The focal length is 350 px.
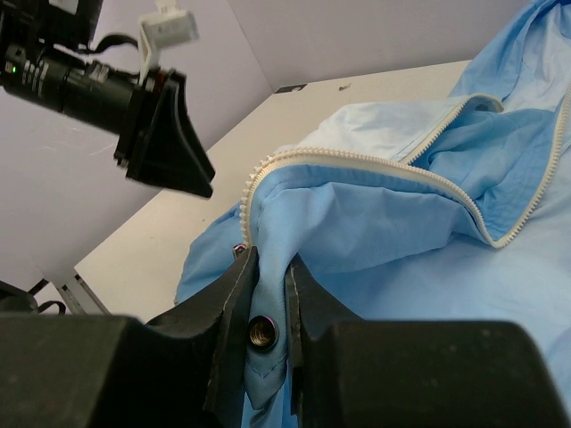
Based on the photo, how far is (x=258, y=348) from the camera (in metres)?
0.106

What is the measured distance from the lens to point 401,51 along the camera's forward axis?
713 millimetres

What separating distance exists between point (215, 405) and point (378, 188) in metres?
0.149

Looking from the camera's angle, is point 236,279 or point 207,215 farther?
point 207,215

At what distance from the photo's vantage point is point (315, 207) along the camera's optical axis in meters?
0.156

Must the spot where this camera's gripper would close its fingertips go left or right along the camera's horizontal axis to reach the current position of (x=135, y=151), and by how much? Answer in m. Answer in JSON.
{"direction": "left", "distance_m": 0.131}

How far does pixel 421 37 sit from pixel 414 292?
57.2 centimetres

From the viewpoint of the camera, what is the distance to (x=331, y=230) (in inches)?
6.65

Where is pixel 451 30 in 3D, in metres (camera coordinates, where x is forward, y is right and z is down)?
(0.626, 0.301, -0.342)

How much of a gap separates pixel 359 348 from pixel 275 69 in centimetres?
102.9

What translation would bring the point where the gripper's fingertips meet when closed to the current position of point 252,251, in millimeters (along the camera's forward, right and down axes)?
(-8, -7, -4)

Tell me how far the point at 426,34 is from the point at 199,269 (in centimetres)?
60.3

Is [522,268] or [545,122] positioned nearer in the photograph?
[522,268]

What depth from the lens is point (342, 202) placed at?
17.5 centimetres

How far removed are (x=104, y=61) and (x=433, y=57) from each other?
670 mm

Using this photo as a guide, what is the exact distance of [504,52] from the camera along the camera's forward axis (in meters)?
0.463

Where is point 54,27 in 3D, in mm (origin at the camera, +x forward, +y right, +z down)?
(290, -194, -161)

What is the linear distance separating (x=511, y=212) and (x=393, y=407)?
0.321 metres

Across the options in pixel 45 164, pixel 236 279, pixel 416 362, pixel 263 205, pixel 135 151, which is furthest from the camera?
pixel 45 164

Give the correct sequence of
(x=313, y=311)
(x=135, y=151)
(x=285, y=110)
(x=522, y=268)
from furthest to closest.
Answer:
(x=285, y=110) > (x=135, y=151) > (x=522, y=268) > (x=313, y=311)

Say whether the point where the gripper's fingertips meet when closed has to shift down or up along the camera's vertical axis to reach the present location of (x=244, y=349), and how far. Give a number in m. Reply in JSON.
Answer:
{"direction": "down", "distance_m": 0.022}

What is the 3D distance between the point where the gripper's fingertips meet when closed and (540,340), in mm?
208

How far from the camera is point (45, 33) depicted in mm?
290

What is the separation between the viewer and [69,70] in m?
0.301

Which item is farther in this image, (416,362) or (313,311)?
(313,311)

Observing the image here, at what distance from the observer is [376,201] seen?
0.192 metres

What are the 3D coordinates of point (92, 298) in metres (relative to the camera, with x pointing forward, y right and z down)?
(0.614, -0.343, 0.140)
